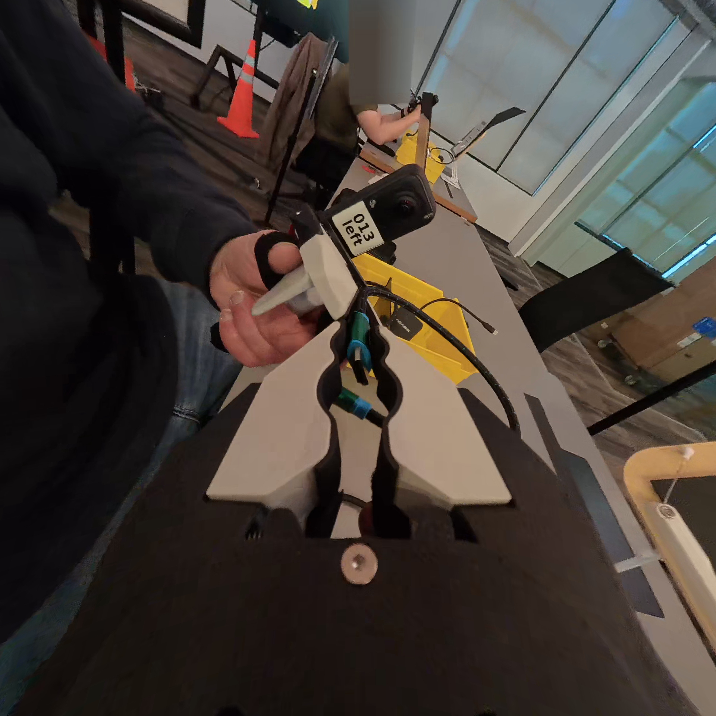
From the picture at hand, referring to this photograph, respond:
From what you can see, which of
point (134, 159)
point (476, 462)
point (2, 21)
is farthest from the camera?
point (134, 159)

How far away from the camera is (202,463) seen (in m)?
0.07

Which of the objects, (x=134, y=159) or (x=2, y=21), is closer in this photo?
(x=2, y=21)

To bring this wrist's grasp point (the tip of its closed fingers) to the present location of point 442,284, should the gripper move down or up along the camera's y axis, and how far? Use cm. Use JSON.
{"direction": "up", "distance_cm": 21.3}

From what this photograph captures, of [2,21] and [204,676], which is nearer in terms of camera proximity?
[204,676]

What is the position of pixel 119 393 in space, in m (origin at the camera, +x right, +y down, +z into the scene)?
(-0.233, 0.035, 0.293)

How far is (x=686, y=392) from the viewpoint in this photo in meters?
3.71

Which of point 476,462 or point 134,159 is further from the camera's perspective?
point 134,159

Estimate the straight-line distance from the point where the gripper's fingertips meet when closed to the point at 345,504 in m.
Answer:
0.26

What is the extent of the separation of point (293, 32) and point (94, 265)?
3.69 metres

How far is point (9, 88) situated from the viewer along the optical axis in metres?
0.22

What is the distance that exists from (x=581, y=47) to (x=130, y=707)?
18.945ft

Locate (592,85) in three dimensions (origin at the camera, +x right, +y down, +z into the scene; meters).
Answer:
(2.928, -3.408, 3.753)

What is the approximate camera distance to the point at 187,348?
1.301 feet

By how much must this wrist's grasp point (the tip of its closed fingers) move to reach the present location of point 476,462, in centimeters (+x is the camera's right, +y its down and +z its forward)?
(2.8, 4.0, -8.1)

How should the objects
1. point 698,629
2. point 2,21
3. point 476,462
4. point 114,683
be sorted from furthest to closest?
point 698,629 → point 2,21 → point 476,462 → point 114,683

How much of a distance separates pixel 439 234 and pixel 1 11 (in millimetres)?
1260

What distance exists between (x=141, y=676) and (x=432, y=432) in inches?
2.59

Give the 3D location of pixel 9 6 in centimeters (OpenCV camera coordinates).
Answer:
(-23.7, -23.9, 20.4)

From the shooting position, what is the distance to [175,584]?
0.05 m

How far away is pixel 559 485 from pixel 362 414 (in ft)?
0.28

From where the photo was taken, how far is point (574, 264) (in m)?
4.93

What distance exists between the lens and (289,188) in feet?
8.54

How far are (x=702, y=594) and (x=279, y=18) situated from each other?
402.8 cm

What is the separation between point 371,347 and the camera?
12.9 centimetres

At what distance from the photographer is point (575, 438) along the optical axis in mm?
662

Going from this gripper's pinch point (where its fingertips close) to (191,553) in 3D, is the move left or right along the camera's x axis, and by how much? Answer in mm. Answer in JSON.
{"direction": "left", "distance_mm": 30}
